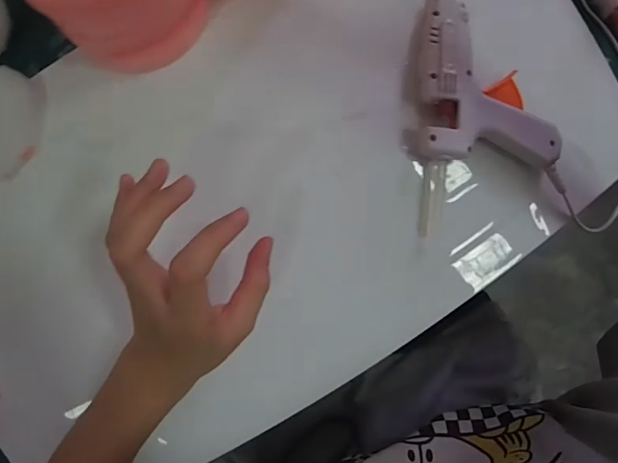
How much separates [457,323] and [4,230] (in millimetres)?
416

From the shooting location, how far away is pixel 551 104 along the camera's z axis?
1.152 feet

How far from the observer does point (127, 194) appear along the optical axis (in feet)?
0.725

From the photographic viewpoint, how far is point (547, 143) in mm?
324

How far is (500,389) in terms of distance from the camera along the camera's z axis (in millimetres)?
440

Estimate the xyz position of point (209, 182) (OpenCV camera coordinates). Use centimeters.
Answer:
(-6.7, -3.2, 32.2)

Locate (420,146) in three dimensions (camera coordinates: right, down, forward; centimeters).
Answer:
(7.6, -5.7, 32.3)

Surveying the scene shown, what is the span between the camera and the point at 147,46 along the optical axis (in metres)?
0.271

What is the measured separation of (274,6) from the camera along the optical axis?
0.323m

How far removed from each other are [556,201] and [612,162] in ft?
0.253

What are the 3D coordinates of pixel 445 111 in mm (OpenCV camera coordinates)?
(94, -82, 321)

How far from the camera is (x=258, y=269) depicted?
0.264 m

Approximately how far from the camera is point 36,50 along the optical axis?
29.8 centimetres

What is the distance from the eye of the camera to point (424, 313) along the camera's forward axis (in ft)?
1.107
